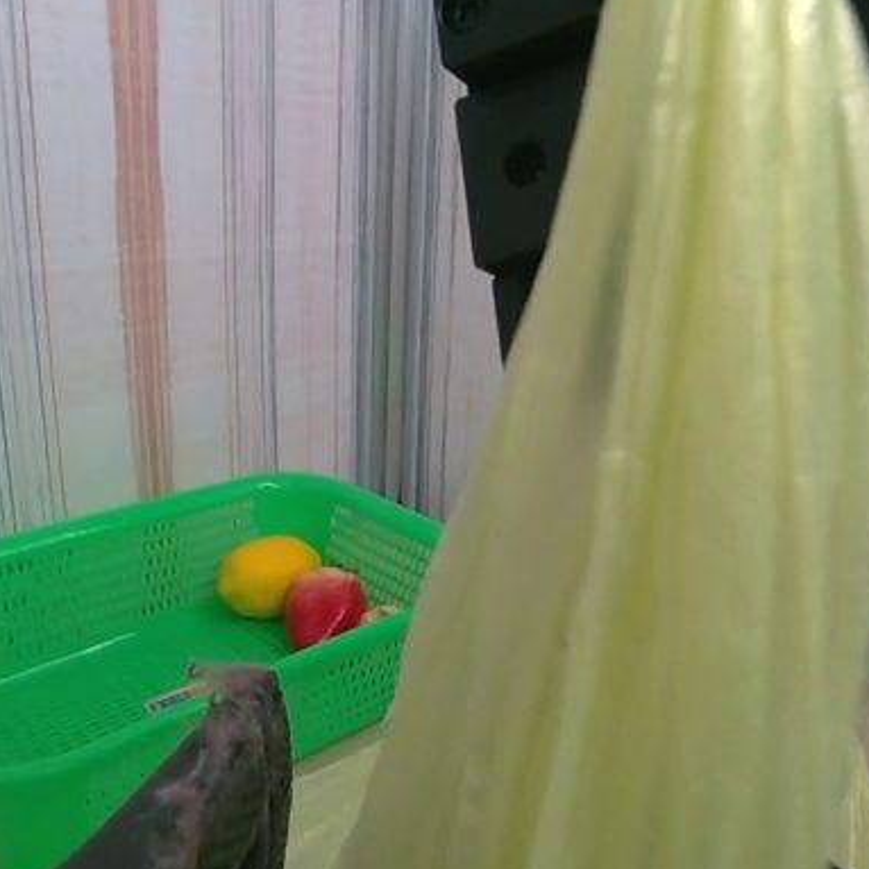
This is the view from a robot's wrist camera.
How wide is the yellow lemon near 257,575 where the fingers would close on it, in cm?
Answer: The yellow lemon near 257,575: about 7.2 cm.
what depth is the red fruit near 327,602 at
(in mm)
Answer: I'd estimate 654 mm.
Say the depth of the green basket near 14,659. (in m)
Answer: Somewhere near 0.615 m.
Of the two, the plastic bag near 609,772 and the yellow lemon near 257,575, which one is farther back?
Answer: The yellow lemon is the farther one.
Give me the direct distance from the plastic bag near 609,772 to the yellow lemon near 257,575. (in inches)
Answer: Close to 25.4 in.
